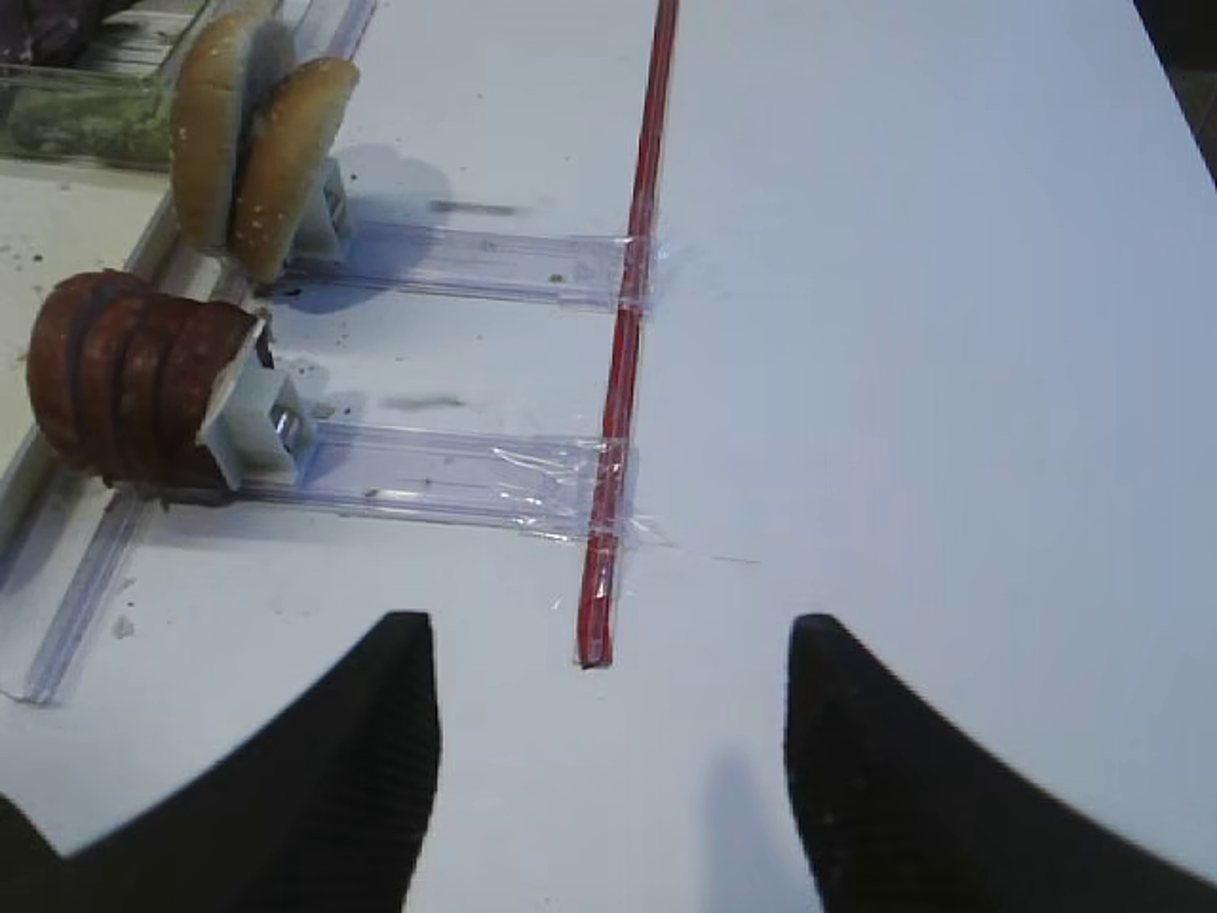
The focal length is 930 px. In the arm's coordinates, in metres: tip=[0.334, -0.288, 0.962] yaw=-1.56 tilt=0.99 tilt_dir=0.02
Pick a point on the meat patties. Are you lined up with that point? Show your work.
Meat patties: at (124, 371)
Going straight down, the gripper lands at: (612, 896)
Gap right in the image ~ -0.150 m
Gap up in the image ~ 0.137 m
Image right, in the arm's axes = (cos(yaw), sin(yaw)) = (cos(-1.56), sin(-1.56)) = (0.011, -1.000)
Image up, in the arm's axes = (-sin(yaw), cos(yaw)) = (1.000, 0.011)
Move = gap right * image right + gap up * image up = -0.150 * (0.011, -1.000) + 0.137 * (1.000, 0.011) = (0.135, 0.152) m
New position = tip + move = (0.334, -0.288) + (0.135, 0.152) = (0.469, -0.136) m
Distance to move = sqrt(0.135**2 + 0.152**2) = 0.203 m
Lined up (within 0.02 m)? 0.203 >= 0.02, so no
